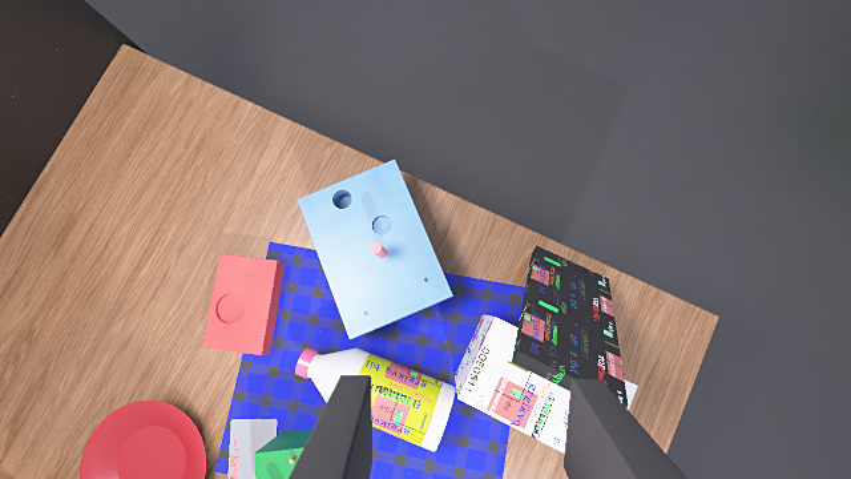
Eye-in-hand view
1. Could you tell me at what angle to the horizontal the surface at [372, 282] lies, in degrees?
0°
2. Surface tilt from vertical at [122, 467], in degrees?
88°
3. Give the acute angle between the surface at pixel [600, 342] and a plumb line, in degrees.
37°
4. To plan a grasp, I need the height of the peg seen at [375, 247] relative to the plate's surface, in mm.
42 millimetres
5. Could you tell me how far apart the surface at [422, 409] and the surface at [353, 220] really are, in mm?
203 millimetres
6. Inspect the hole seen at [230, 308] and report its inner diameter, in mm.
35 millimetres
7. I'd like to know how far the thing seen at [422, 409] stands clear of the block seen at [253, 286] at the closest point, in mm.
48 millimetres
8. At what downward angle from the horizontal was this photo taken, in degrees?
81°
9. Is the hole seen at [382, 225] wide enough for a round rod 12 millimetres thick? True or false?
True
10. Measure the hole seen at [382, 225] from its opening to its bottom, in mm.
7 millimetres
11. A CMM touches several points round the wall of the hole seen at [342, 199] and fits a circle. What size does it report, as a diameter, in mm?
21 millimetres
